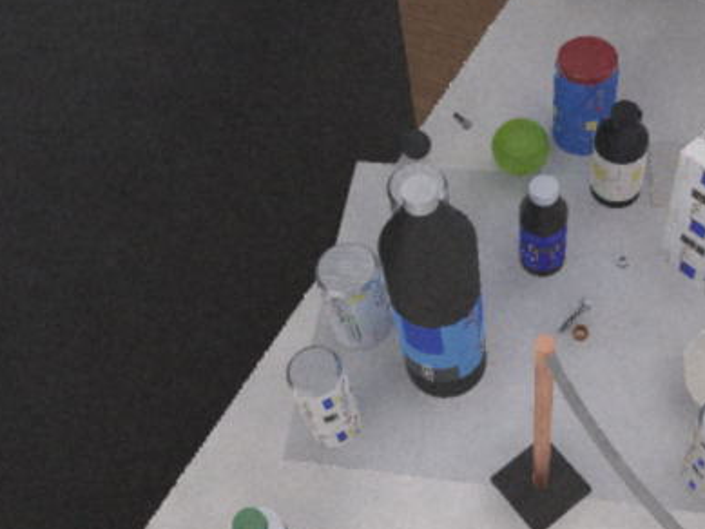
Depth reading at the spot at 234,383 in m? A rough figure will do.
1.67
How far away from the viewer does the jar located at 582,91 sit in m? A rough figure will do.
1.03
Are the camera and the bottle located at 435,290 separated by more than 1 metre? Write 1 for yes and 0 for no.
0
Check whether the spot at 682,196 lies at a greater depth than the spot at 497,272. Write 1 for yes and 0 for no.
0
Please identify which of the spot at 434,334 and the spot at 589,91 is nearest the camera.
spot at 434,334
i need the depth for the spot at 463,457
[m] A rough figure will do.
0.96
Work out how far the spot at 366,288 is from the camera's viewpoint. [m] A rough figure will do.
0.94
